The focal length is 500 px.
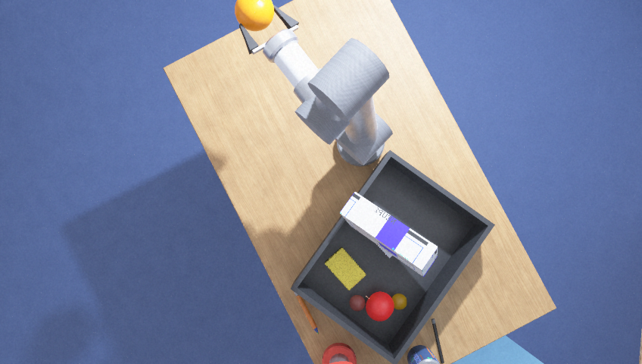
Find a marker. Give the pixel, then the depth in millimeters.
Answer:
[306,312], 1261 millimeters

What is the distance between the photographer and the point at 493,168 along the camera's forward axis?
2.18 m

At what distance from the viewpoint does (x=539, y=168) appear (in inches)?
85.76

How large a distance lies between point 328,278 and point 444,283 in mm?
292

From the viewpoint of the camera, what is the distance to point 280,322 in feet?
7.11

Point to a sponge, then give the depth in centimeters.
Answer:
(345,268), 124.4 centimeters

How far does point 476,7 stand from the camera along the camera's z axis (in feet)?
7.27

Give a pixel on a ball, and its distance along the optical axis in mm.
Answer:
[356,302], 1230 mm

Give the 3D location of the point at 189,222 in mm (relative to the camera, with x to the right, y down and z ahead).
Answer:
(-581, 179, 2194)

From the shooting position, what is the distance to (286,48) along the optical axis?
36.81 inches

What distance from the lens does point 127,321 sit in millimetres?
2179

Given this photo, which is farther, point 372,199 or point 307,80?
point 372,199

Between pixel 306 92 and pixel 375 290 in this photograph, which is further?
pixel 375 290

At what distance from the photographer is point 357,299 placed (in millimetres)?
1233

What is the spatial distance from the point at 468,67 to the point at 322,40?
3.667 ft

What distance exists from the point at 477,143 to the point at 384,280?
113.9 centimetres

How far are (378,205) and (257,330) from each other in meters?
1.15

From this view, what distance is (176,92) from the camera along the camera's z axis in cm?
130.6

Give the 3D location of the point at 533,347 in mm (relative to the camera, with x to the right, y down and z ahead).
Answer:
(916, 714, 2143)
